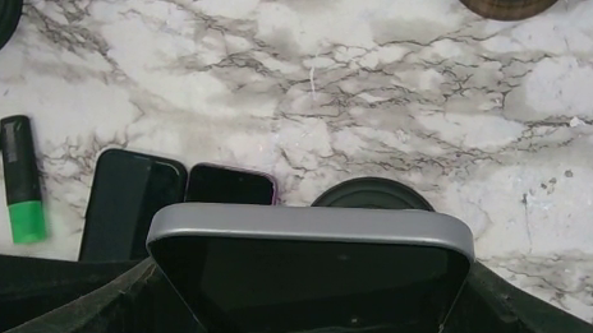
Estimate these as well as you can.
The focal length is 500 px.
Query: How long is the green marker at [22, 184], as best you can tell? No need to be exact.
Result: It's 10 cm long.
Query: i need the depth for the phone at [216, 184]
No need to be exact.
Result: Roughly 38 cm.
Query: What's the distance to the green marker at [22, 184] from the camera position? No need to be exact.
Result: That's 40 cm.
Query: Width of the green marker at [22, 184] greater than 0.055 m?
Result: No
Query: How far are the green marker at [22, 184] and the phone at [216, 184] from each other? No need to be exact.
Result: Around 16 cm, point to point.
